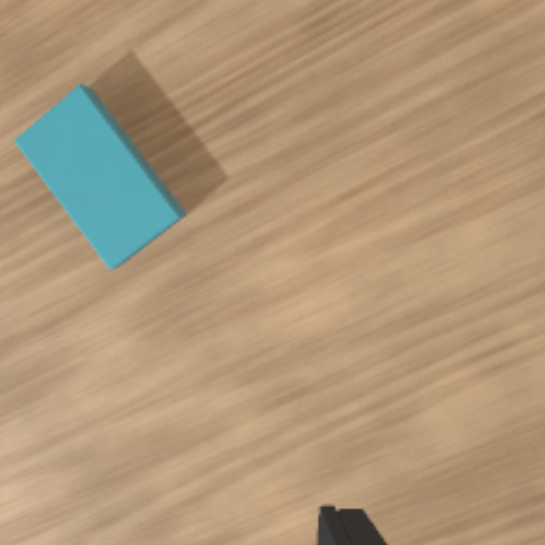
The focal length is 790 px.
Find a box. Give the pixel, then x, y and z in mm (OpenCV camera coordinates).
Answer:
(100, 177), at (-72, -39, 315)

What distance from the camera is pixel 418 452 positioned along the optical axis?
346mm

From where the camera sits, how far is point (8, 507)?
35.6 centimetres

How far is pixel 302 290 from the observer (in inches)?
13.37

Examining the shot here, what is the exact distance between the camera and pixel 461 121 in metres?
0.33
